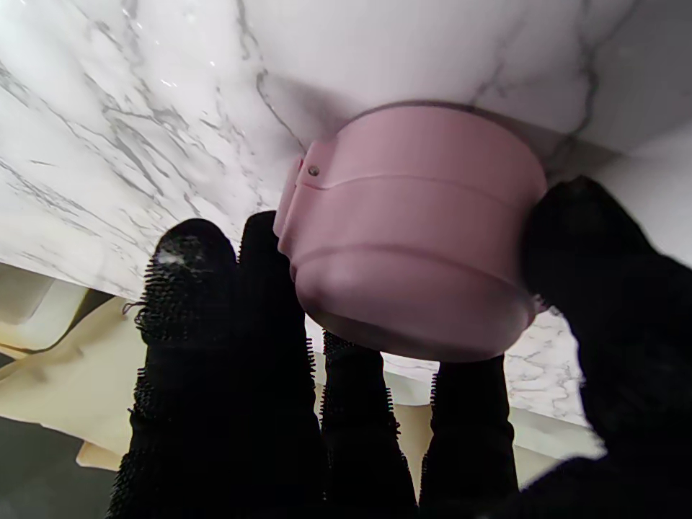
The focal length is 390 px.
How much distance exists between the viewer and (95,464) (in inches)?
15.69

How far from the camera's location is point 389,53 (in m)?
0.083

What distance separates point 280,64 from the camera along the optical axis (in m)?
0.093

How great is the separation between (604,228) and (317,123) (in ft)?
0.239

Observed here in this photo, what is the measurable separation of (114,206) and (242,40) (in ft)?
0.457

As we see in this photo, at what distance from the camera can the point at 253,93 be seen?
10.3 cm

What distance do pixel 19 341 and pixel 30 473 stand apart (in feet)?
0.424

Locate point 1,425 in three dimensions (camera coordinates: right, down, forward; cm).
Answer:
(-33.5, 16.2, 38.7)

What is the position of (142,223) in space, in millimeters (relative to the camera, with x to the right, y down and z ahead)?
(-104, -19, 204)

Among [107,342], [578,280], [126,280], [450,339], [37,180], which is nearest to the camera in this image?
[578,280]

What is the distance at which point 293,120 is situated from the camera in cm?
10.9

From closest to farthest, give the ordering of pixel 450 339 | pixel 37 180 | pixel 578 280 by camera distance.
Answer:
pixel 578 280 → pixel 450 339 → pixel 37 180

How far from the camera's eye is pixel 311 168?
97mm

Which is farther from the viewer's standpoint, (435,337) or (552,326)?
(552,326)

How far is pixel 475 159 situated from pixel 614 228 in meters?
0.030

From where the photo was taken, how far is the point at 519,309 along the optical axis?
83 millimetres

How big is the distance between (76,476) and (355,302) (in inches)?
18.14

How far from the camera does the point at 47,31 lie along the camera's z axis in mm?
102

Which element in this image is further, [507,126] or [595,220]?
[507,126]

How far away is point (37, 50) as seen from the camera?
0.109 m

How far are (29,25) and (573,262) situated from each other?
0.455 feet

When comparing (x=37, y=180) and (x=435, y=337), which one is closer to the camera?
(x=435, y=337)

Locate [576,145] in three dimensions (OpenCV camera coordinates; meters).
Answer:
(0.054, -0.027, 0.091)
